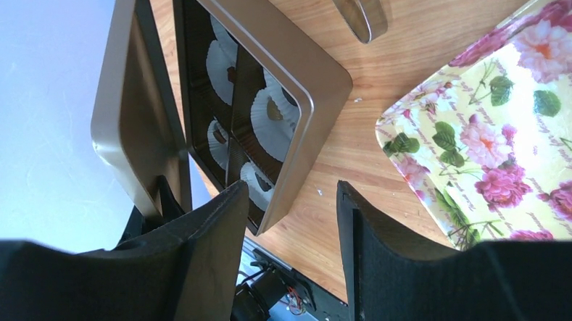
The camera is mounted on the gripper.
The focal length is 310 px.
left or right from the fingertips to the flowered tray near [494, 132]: right
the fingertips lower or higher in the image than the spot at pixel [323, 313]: higher
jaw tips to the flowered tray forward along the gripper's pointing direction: 5.4 cm
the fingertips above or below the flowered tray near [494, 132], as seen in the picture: below
